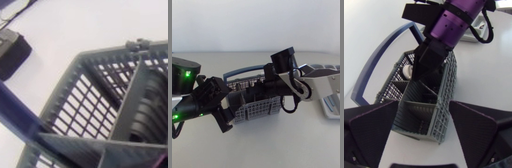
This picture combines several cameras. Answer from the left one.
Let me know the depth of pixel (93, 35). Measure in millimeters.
About 483 mm from the camera.
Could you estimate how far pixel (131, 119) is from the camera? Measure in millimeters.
170 mm, roughly.
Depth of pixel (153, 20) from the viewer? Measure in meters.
I'd estimate 0.407 m.
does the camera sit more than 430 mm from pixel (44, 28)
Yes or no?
Yes.
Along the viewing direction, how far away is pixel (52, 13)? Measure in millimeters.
It's roughly 704 mm from the lens.
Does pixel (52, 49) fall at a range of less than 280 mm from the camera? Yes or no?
No.
